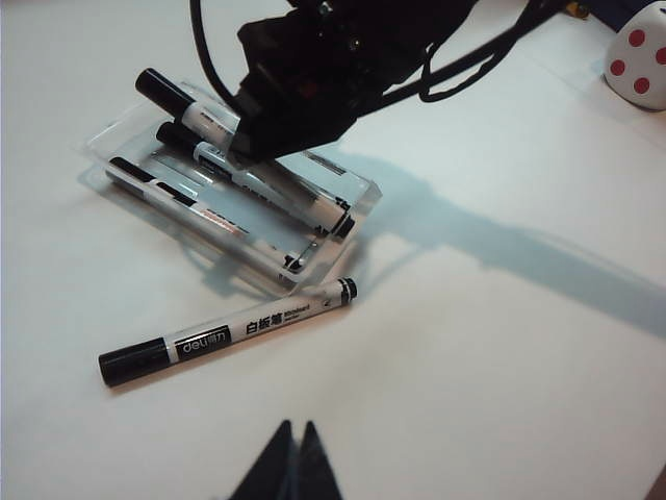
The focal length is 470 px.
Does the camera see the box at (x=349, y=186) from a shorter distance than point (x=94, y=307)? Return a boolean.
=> False
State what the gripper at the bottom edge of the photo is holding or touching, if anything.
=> The gripper at the bottom edge isn't holding or touching anything.
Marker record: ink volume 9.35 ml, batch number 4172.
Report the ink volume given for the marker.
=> The marker's ink volume is 9.35 ml.
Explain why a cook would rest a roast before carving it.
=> Resting lets the juices settle back into the meat so that fewer run out when it is cut.
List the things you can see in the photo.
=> Markers, clear plastic box, white die with red dots, black robot arm, gripper tips, white surface.
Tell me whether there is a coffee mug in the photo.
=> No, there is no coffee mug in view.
